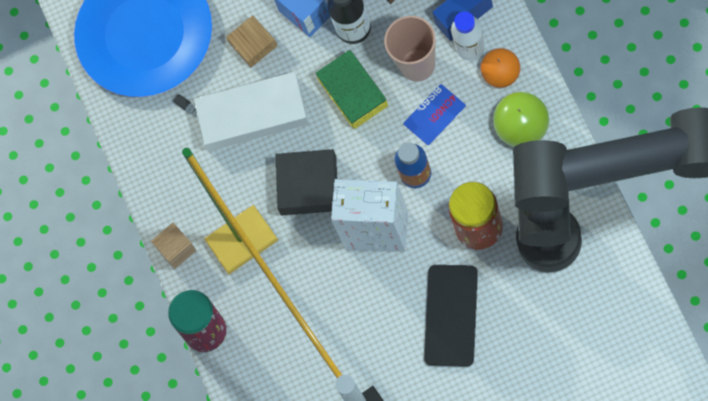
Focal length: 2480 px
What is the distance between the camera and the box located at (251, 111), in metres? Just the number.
3.76
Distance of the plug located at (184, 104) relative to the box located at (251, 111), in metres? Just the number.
0.12
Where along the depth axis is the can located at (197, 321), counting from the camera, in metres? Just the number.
3.58
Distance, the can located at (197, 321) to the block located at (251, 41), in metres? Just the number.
0.48
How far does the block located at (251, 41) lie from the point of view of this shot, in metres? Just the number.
3.80
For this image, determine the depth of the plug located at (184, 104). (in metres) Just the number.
3.81
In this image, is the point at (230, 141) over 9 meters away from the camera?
nope
